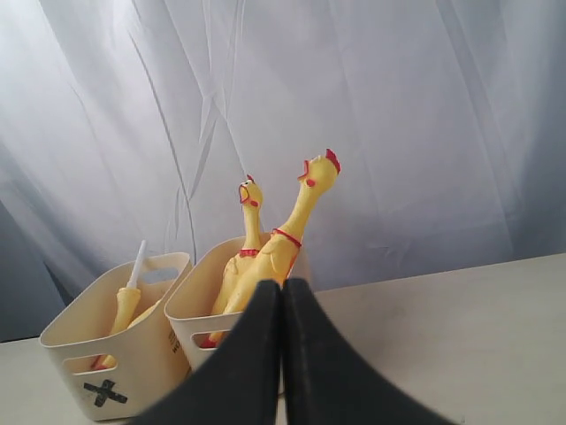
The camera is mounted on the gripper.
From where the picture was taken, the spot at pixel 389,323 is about 27.0 inches away.
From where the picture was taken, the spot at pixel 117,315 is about 30.2 inches away.
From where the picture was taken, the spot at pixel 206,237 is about 39.1 inches away.
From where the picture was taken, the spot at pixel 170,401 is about 2.6 inches away.
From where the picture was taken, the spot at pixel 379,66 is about 30.5 inches away.
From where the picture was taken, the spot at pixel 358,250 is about 36.1 inches away.
